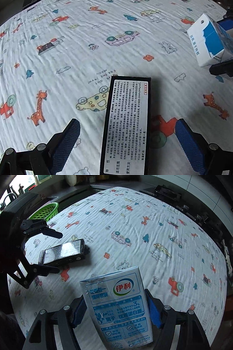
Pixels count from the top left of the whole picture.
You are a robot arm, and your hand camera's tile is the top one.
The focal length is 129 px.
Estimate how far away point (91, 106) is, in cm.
14.4
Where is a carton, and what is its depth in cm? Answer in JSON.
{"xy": [212, 42], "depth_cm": 11.6}
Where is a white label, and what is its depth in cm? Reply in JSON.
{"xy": [124, 134], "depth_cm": 11.3}
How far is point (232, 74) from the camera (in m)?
0.121
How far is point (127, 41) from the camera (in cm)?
19.5
